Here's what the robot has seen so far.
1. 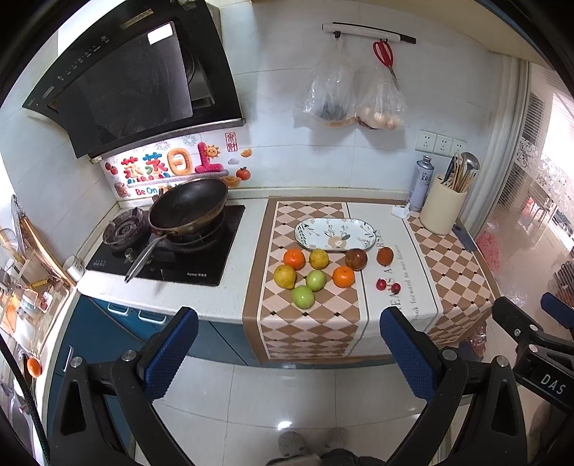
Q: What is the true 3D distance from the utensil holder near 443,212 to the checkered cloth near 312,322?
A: about 61.4 cm
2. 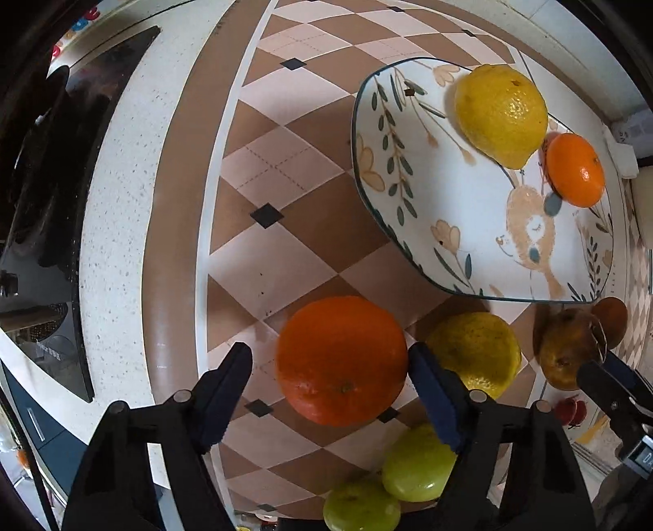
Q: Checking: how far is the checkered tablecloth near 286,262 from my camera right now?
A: about 13.6 cm
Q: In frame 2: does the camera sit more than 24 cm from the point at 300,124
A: no
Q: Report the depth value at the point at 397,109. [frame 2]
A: about 12.1 cm
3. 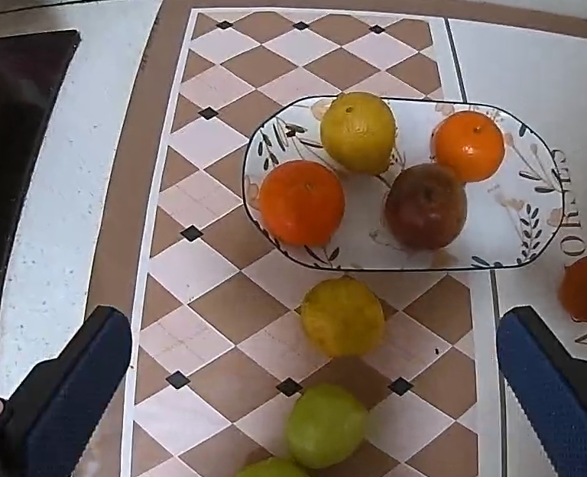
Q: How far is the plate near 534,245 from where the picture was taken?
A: about 34.7 cm
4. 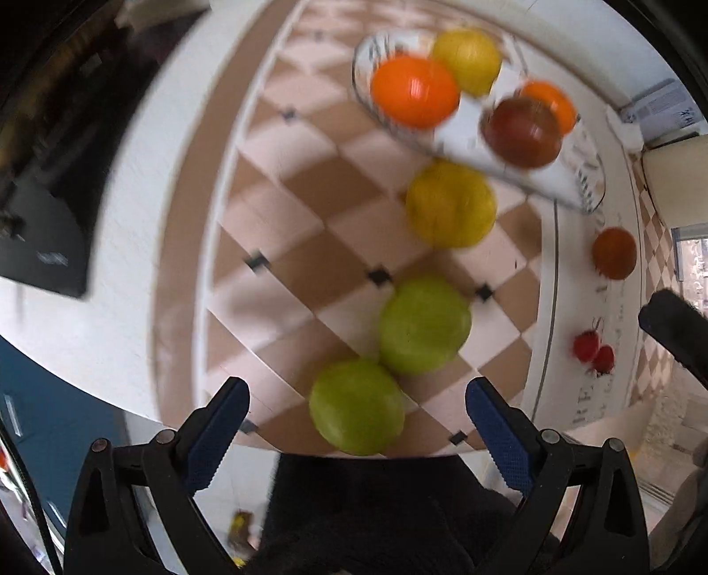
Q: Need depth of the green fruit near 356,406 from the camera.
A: about 13.4 cm
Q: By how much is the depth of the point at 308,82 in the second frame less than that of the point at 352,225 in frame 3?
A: 24.0 cm
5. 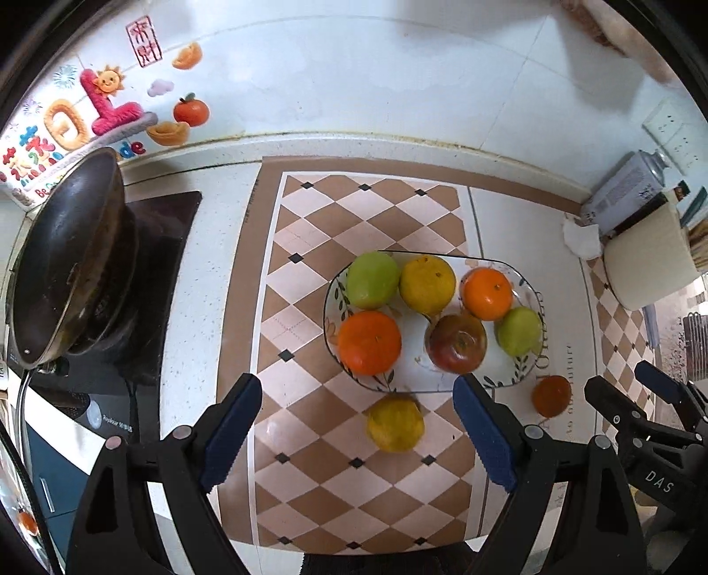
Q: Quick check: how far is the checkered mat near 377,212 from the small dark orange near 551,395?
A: about 32.6 cm
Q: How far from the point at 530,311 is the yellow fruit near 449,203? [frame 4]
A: about 12.8 cm
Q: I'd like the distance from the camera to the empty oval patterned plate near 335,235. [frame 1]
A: about 73.5 cm
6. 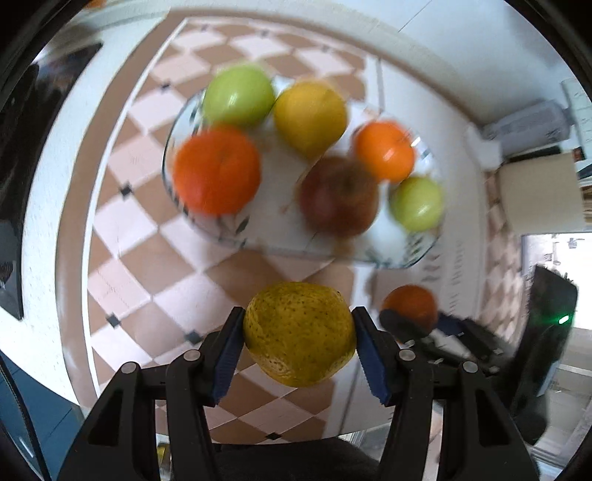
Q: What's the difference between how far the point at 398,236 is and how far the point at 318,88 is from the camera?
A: about 7.9 cm
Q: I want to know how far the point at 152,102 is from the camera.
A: about 16.1 cm
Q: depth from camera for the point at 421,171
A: about 21.8 cm
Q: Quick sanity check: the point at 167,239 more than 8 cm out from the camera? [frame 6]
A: yes
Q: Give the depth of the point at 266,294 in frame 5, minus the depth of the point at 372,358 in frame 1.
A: -40.6 cm
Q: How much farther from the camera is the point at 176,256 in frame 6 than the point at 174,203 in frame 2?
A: 4.6 cm
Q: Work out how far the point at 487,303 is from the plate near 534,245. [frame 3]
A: about 6.1 cm
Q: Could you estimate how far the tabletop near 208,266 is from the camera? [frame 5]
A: about 31.8 cm
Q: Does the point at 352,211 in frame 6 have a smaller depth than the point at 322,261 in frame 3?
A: yes
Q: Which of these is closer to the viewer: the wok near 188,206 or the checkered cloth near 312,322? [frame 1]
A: the checkered cloth
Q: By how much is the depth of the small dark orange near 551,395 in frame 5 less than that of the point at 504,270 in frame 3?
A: 11.6 cm
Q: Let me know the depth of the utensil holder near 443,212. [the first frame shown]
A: about 66.0 cm
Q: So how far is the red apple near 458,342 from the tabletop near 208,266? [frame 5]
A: about 31.3 cm
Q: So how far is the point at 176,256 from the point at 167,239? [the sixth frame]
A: about 1.8 cm
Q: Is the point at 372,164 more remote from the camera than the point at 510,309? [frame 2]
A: no
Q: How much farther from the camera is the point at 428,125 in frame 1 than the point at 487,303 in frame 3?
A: 27.8 cm
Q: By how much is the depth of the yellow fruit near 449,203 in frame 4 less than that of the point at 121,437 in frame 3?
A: 18.6 cm
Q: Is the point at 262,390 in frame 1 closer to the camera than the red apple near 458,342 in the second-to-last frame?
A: no
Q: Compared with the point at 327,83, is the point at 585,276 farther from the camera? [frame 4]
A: yes
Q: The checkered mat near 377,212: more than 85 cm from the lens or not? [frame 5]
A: no
